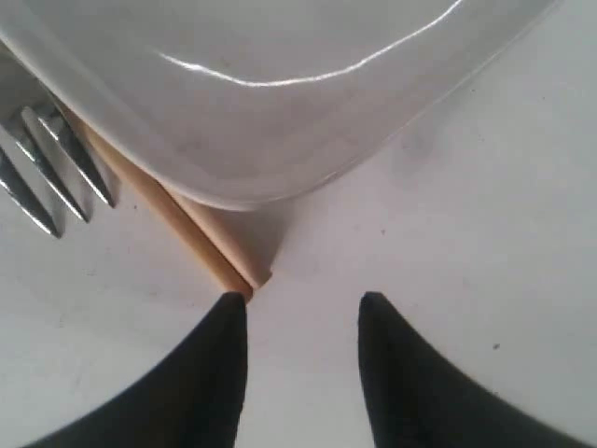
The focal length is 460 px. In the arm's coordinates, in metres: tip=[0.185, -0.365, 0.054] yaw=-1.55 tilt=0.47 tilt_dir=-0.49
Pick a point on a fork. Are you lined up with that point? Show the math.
Fork: pixel (32, 120)
Spot straight below the gripper: (283, 308)
Offset right in the picture ≈ -0.071 m
Offset up in the picture ≈ 0.054 m
Picture right, in the arm's axes = (cos(yaw), sin(yaw)) = (cos(-1.55), sin(-1.55)) = (0.021, -1.000)
Picture up, in the arm's axes = (-sin(yaw), cos(yaw)) = (1.000, 0.021)
Move = offset right × picture right + offset up × picture up = -0.071 × (0.021, -1.000) + 0.054 × (1.000, 0.021) = (0.053, 0.072) m
Goal = tip + move = (0.185, -0.365) + (0.053, 0.072) = (0.238, -0.293) m
Length of the move = √(0.053² + 0.072²) = 0.089 m
Lined up (within 0.02 m)? 0.089 ≥ 0.02, so no
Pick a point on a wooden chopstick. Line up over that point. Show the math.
Wooden chopstick: pixel (144, 184)
Spot straight below the gripper: (283, 308)
Offset right in the picture ≈ -0.042 m
Offset up in the picture ≈ 0.038 m
Picture right, in the arm's axes = (cos(yaw), sin(yaw)) = (cos(-1.55), sin(-1.55)) = (0.021, -1.000)
Picture up, in the arm's axes = (-sin(yaw), cos(yaw)) = (1.000, 0.021)
Move = offset right × picture right + offset up × picture up = -0.042 × (0.021, -1.000) + 0.038 × (1.000, 0.021) = (0.037, 0.043) m
Goal = tip + move = (0.185, -0.365) + (0.037, 0.043) = (0.222, -0.322) m
Length of the move = √(0.037² + 0.043²) = 0.057 m
Already lined up (within 0.02 m)? 0.057 ≥ 0.02, so no
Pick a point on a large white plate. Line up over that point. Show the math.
Large white plate: pixel (243, 102)
Spot straight below the gripper: (283, 308)
Offset right in the picture ≈ -0.014 m
Offset up in the picture ≈ 0.064 m
Picture right, in the arm's axes = (cos(yaw), sin(yaw)) = (cos(-1.55), sin(-1.55)) = (0.021, -1.000)
Picture up, in the arm's axes = (-sin(yaw), cos(yaw)) = (1.000, 0.021)
Move = offset right × picture right + offset up × picture up = -0.014 × (0.021, -1.000) + 0.064 × (1.000, 0.021) = (0.064, 0.015) m
Goal = tip + move = (0.185, -0.365) + (0.064, 0.015) = (0.249, -0.350) m
Length of the move = √(0.064² + 0.015²) = 0.066 m
Already lined up (within 0.02 m)? 0.066 ≥ 0.02, so no
